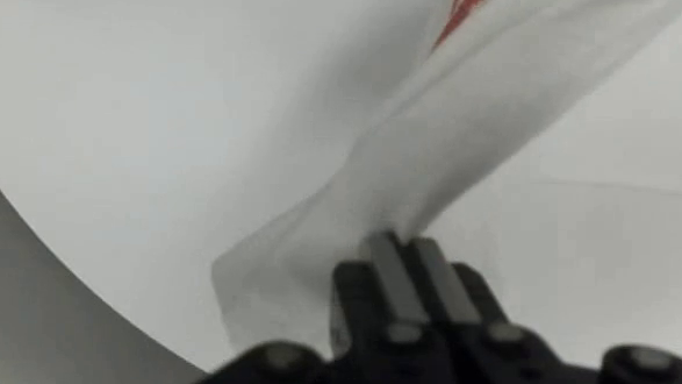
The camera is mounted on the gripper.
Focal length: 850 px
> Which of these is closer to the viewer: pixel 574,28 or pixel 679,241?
pixel 574,28
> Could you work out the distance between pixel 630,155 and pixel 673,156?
2.6 cm
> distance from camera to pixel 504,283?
65.5 cm
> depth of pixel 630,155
60.5 cm
